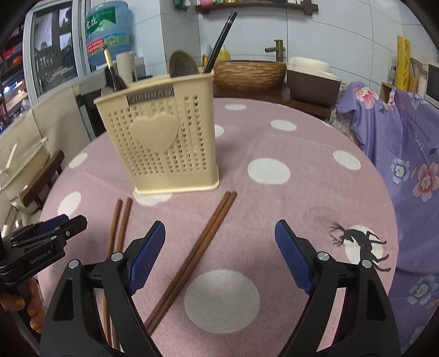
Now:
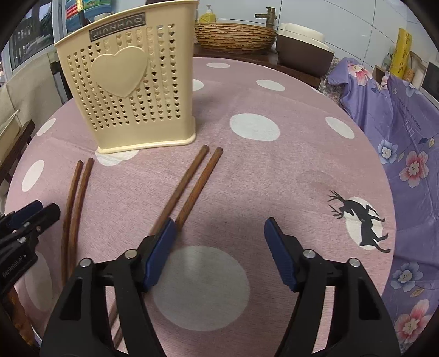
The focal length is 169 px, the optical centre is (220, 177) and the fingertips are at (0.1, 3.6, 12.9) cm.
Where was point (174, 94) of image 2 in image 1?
[201, 151]
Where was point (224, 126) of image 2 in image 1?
[243, 172]
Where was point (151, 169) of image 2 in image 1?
[184, 210]
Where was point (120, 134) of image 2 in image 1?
[156, 180]
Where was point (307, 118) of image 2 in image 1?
[315, 157]
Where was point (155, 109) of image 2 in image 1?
[186, 163]
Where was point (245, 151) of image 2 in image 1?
[260, 194]
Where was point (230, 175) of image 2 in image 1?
[247, 216]
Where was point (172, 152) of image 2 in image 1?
[200, 196]
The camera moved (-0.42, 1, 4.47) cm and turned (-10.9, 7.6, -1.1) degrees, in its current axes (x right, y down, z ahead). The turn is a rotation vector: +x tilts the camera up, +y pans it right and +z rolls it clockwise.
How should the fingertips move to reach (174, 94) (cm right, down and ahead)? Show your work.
Match in image 1: (201, 151)
Lens distortion: too large to triangulate
Estimated depth ≈ 14.2 cm
Right of the camera ≈ -4.3 cm
Down from the camera ≈ -7.8 cm
From the fingertips = (right, down, depth) − fingertips = (-4.3, -7.8, 14.2) − (0.1, 3.6, 12.9) = (-4.4, -11.4, 1.3) cm
Between the fingers? no
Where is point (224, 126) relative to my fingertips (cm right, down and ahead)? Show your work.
Match in image 1: (243, 172)
Lens distortion: too large to triangulate
Estimated depth ≈ 21.7 cm
Right of the camera ≈ 0.6 cm
Down from the camera ≈ -6.7 cm
From the fingertips = (right, down, depth) − fingertips = (0.6, -6.7, 21.7) − (0.1, 3.6, 12.9) = (0.5, -10.3, 8.8) cm
Between the fingers? no
